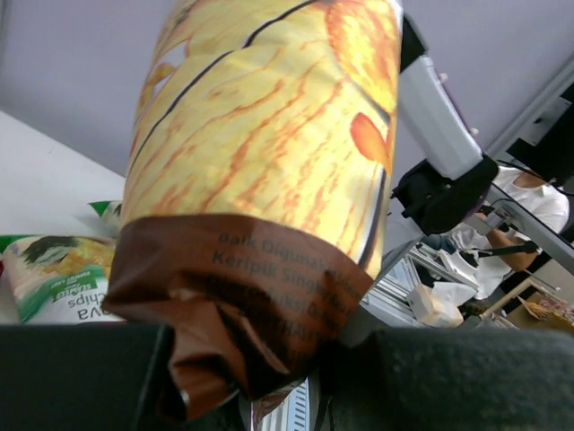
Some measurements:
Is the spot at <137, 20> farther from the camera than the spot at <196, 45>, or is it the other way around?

The spot at <137, 20>

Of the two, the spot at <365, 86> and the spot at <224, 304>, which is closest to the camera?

The spot at <224, 304>

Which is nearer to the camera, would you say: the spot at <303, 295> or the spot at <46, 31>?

The spot at <303, 295>

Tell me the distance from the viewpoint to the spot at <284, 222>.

66 millimetres

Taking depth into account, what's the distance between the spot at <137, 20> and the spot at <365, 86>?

779 millimetres

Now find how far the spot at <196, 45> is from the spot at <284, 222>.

55 millimetres

